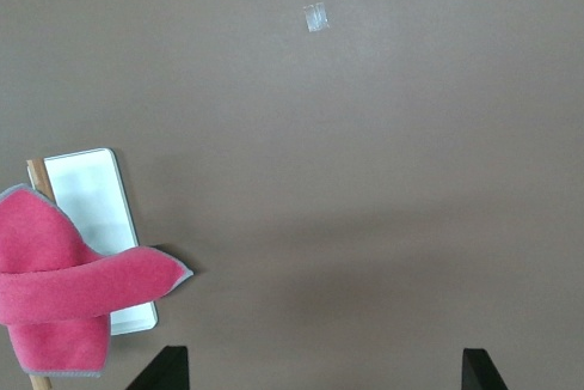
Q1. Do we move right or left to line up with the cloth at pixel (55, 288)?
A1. left

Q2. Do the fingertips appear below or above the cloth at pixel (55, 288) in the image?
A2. below

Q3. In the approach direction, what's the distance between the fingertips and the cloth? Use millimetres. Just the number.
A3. 292

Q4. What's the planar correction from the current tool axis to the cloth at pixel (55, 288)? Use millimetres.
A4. left: 294, down: 72

